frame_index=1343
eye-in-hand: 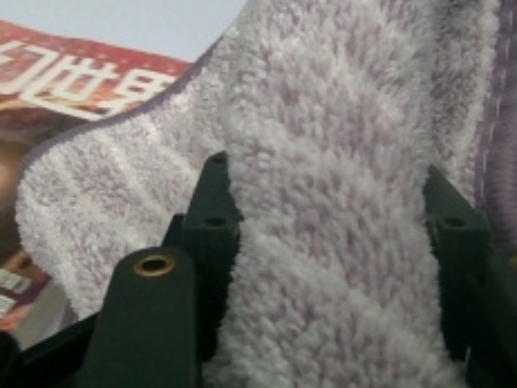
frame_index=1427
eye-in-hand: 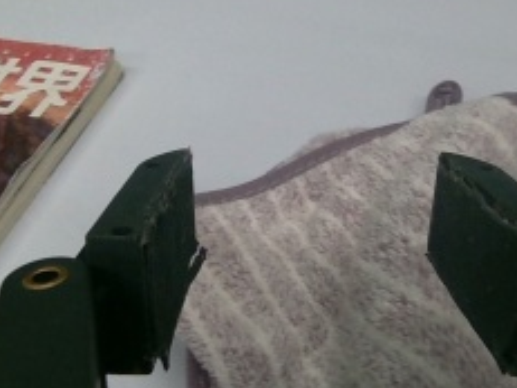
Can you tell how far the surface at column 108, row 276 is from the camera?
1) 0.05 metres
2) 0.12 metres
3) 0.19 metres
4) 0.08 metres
4
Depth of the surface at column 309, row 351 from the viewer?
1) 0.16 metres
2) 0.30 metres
1
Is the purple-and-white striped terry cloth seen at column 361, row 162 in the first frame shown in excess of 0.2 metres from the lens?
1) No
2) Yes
1
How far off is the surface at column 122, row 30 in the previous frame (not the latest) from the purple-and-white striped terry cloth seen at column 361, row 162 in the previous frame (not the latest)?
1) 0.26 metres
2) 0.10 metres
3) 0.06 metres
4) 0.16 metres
1
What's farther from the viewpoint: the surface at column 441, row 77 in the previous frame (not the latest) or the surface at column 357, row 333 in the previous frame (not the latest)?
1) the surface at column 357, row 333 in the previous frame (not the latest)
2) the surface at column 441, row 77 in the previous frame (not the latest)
2
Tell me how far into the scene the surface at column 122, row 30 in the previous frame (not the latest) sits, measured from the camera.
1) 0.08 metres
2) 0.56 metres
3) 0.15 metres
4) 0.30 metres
4
